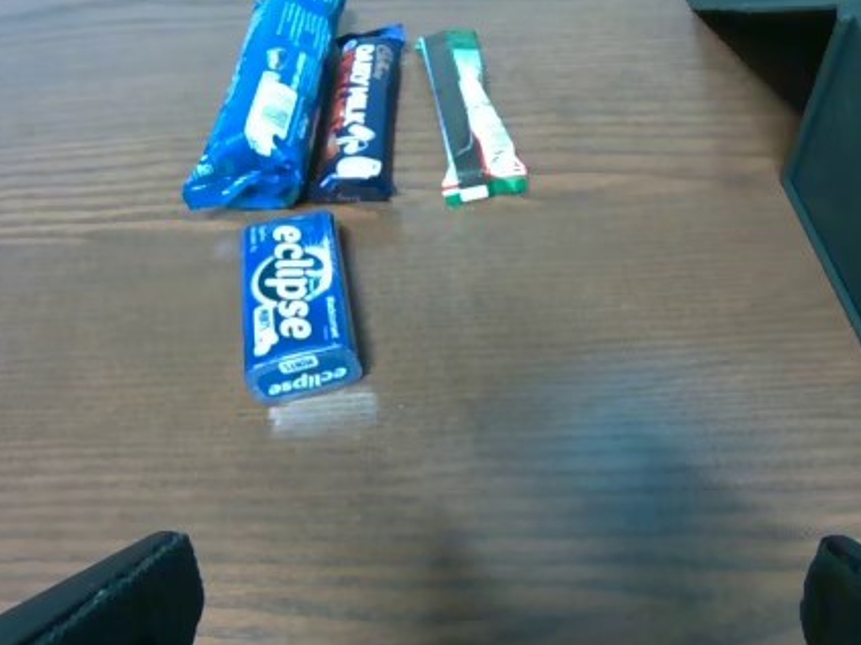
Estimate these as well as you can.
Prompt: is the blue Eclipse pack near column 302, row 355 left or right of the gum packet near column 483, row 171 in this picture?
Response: left

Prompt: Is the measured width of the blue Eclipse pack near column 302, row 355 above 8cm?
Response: no

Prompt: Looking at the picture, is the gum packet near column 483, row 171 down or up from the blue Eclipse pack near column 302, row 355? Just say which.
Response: up

